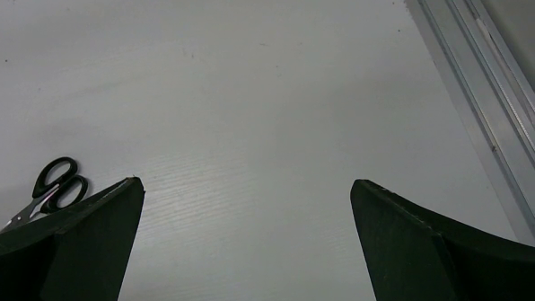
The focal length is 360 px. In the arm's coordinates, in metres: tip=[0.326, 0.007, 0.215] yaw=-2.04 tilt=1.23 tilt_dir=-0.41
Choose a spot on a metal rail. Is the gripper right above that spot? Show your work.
Metal rail: pixel (463, 40)
Where the gripper would land: (283, 237)
Offset right in the image ≈ 0.216 m
Offset up in the image ≈ 0.218 m
Image right, in the arm's axes = (cos(yaw), sin(yaw)) = (cos(-2.04), sin(-2.04)) = (-0.452, -0.892)
Image up, in the arm's axes = (-sin(yaw), cos(yaw)) = (0.892, -0.452)
Move = offset right × image right + offset up × image up = 0.216 × (-0.452, -0.892) + 0.218 × (0.892, -0.452) = (0.097, -0.291) m
Goal = tip + move = (0.326, 0.007) + (0.097, -0.291) = (0.423, -0.284) m
Length of the move = √(0.097² + (-0.291)²) = 0.307 m
Lined up (within 0.02 m)? 0.307 ≥ 0.02, so no
